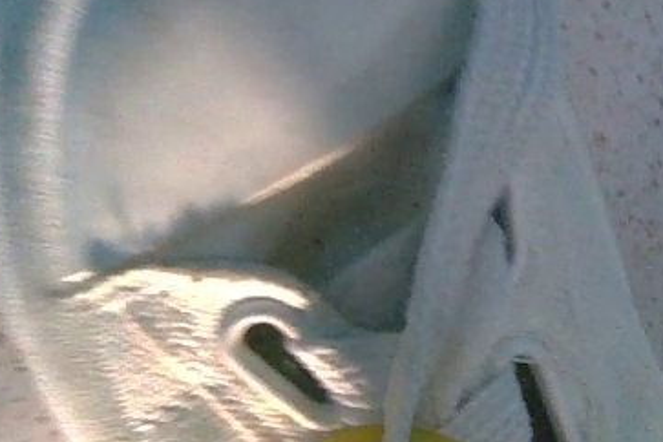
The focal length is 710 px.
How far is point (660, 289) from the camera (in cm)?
18.8
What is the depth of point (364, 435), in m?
0.086
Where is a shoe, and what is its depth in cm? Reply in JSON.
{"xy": [285, 205], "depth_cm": 12.7}
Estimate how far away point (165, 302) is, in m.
0.111
